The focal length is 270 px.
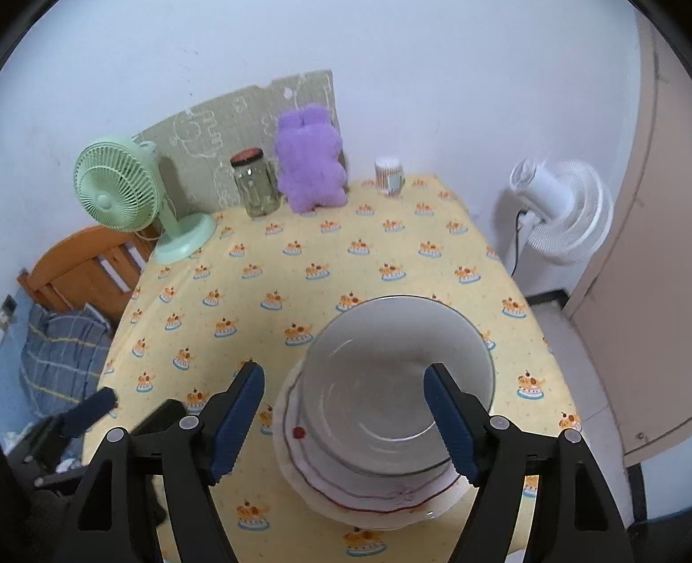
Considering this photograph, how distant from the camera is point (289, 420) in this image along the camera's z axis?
22.3 centimetres

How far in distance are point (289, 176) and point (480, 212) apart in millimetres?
553

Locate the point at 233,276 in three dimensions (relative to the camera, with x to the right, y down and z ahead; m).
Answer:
(-0.195, -0.011, 0.450)

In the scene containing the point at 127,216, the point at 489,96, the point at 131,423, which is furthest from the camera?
the point at 489,96

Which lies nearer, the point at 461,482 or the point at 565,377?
the point at 461,482

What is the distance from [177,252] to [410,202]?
504 millimetres

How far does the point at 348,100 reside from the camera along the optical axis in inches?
19.56

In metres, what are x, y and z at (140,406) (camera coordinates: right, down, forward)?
(-0.301, 0.178, 0.287)

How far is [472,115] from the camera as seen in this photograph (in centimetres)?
52.2

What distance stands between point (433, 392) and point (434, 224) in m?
0.423

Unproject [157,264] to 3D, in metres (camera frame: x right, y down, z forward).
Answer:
(-0.433, -0.046, 0.524)

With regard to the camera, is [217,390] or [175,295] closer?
[217,390]

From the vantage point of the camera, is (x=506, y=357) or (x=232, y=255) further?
(x=232, y=255)

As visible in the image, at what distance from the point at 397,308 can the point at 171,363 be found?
0.343m

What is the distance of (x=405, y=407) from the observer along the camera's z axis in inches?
6.88

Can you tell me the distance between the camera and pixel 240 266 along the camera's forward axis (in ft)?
1.522

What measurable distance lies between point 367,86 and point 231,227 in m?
0.427

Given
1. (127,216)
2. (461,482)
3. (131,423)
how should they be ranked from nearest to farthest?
(461,482) < (131,423) < (127,216)

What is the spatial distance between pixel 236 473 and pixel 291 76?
2.188ft

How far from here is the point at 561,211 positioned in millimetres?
487

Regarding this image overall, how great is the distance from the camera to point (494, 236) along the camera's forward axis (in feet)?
2.619

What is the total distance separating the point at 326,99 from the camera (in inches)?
19.31

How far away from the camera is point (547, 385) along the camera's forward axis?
0.805ft
